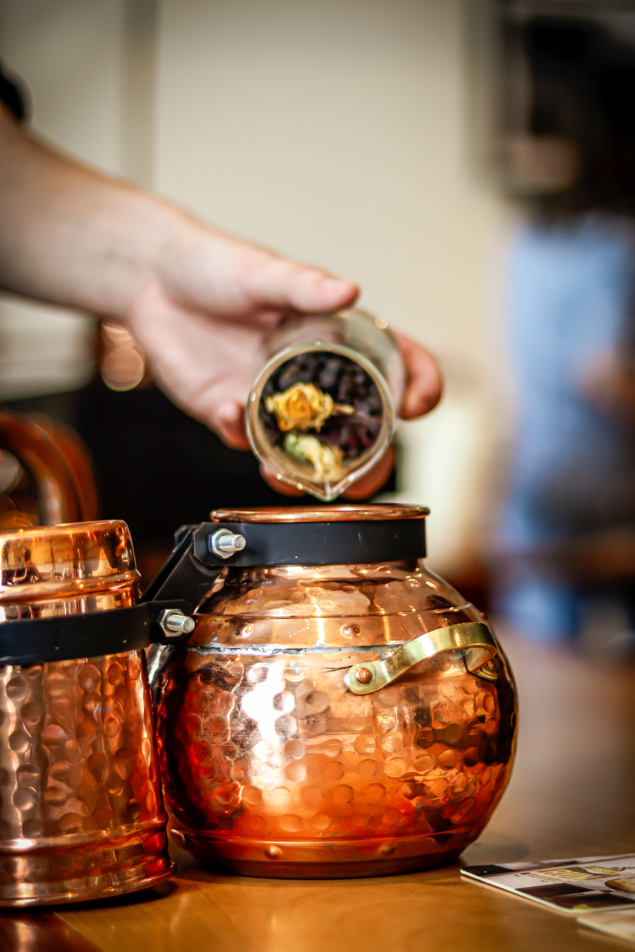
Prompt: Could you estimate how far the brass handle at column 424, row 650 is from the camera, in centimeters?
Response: 64.8 centimeters

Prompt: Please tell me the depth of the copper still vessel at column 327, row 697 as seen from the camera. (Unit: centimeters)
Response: 64.0 centimeters

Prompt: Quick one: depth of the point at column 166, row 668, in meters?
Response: 0.682 meters

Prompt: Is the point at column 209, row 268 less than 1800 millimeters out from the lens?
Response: Yes

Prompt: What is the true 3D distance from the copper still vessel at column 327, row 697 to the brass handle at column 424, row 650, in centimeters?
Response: 4.5 centimeters

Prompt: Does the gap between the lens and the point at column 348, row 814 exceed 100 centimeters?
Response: No

